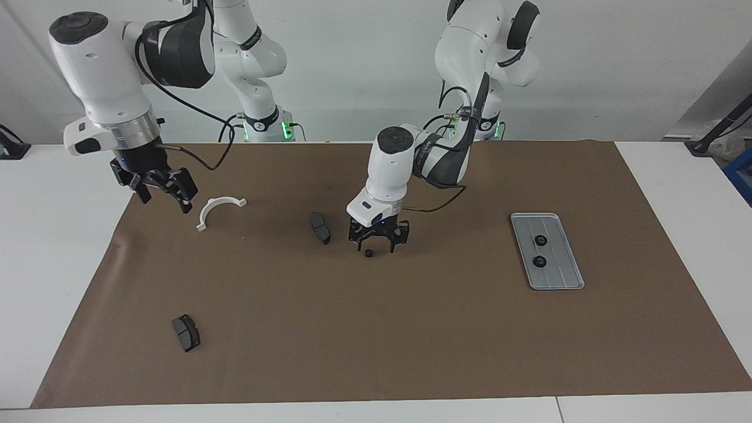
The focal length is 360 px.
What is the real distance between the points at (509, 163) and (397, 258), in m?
0.522
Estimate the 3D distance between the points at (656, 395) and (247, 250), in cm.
103.9
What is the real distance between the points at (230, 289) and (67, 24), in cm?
63.5
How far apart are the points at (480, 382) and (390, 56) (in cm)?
141.5
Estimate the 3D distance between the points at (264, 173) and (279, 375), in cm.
61.8
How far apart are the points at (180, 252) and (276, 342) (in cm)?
38.4
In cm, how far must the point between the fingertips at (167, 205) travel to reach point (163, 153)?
13.7
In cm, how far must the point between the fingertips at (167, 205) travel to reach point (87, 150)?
19.0
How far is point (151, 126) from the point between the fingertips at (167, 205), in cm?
19.4
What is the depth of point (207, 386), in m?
0.789
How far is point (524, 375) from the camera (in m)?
0.811
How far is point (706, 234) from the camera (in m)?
1.057
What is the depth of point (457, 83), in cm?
75.5
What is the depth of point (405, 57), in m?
1.674
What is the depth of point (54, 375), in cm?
79.5
